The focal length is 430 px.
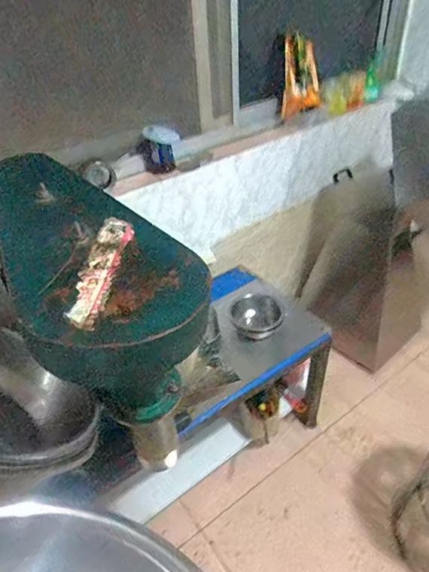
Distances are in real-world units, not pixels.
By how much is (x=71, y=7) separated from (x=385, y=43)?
1.598 metres

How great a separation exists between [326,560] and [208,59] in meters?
1.645

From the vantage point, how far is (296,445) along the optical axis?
5.286 ft

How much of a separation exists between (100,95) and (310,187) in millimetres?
919

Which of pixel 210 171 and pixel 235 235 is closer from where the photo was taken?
pixel 210 171

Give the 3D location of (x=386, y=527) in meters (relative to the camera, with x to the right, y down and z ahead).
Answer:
(0.557, 0.782, 1.403)

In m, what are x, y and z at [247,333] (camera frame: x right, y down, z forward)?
(0.108, 0.154, 1.393)

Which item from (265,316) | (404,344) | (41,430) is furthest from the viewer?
(404,344)

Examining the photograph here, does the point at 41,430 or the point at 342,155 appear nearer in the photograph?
the point at 41,430

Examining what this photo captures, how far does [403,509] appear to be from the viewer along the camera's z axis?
1.414 meters

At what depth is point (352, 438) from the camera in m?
1.653

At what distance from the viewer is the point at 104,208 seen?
0.813 metres

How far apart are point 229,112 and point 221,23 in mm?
276

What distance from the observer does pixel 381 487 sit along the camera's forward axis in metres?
1.470

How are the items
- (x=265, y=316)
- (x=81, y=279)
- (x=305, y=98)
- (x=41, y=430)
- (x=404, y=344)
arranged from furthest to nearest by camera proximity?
(x=404, y=344) > (x=305, y=98) > (x=265, y=316) > (x=41, y=430) > (x=81, y=279)

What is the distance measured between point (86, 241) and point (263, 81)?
113.9 cm

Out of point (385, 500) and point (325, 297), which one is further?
point (325, 297)

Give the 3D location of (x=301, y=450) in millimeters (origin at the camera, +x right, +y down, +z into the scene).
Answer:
(321, 606, 1596)

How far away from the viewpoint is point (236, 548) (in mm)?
1373

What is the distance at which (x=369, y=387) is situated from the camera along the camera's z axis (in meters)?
1.859

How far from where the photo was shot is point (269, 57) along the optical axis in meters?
1.555

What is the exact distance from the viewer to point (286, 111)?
1614 mm

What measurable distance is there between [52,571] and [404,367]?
165.8 cm
